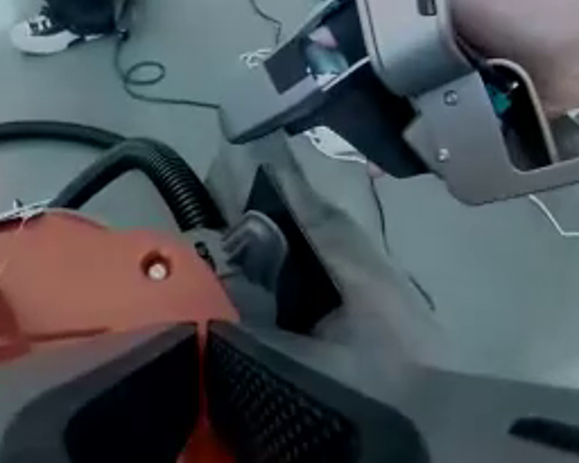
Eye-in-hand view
<question>Which lies at a shorter distance from the camera: the spot at [310, 120] or the spot at [57, 39]?</question>
<answer>The spot at [310, 120] is closer to the camera.</answer>
<question>The spot at [263, 152] is how far from the camera?</question>
<answer>It's roughly 20.0 cm from the lens.</answer>
<question>If you measured straight from the spot at [464, 247] to the spot at [310, 120] with a ruler, what would you get?</question>
<answer>I'd say 72.7 cm.</answer>
<question>Estimate how far from the lens the spot at [306, 5] is.</question>
<answer>The camera is 110.2 cm from the spot at [306, 5].</answer>
<question>Could you tell me how far apart the spot at [263, 152] and the spot at [114, 190] really are?</question>
<answer>Approximately 46.0 cm.</answer>
